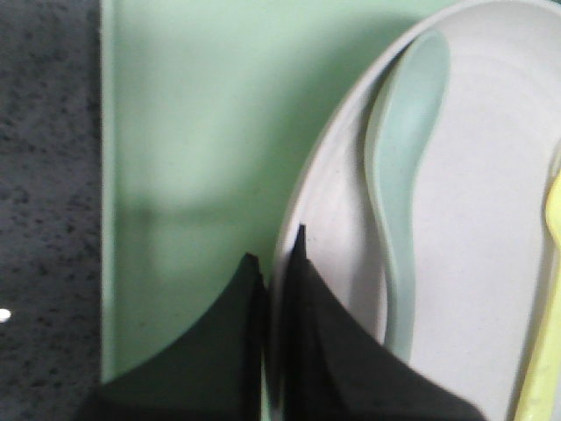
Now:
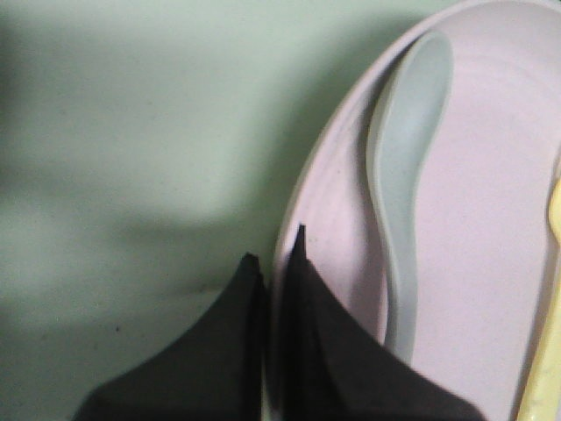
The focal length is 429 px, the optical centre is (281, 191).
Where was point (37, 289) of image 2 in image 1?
[181, 281]
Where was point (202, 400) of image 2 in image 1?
on the gripper
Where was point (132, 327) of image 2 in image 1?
hidden
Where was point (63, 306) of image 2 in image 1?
[198, 293]
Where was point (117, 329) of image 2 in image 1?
hidden
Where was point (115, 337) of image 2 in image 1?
hidden
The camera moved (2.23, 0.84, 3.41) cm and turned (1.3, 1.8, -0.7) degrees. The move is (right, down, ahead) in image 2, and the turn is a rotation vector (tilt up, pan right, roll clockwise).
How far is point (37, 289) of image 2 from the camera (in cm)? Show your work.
Match in image 1: (181, 281)
Lens distortion: small
Corrected for the turn = (181, 281) rotated by (-1.3, -1.8, 0.7) degrees = (165, 291)
Parallax in x = 165 − 37 = 128 px
Pixels from centre = 165 − 281 = -116 px
Depth = (focal length × move right − pixels from centre × move ahead) ÷ parallax = (429 × 2.23 − (-116) × 3.41) ÷ 128 = (956.67 − (-395.56)) ÷ 128 = 1352.23 ÷ 128 = 10.6 cm
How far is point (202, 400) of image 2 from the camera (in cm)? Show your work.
Match in image 1: it moves with the camera, so can't triangulate
Depth ≈ 5.8 cm
